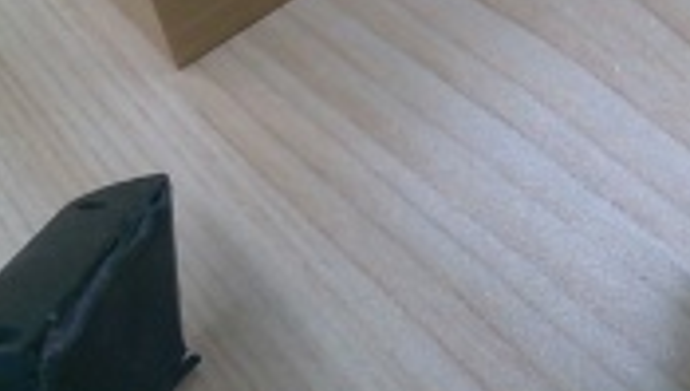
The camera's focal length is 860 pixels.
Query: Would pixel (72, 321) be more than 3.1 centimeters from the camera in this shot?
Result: yes
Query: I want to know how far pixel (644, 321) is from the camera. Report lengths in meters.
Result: Maybe 0.104 meters.
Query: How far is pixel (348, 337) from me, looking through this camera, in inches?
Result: Close to 4.1 inches.
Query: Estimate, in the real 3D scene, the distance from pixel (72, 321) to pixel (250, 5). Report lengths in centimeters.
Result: Close to 7.0 centimeters.
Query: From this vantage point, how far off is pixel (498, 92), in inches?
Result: The depth is 4.7 inches.
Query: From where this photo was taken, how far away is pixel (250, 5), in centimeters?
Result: Roughly 12.5 centimeters from the viewpoint.
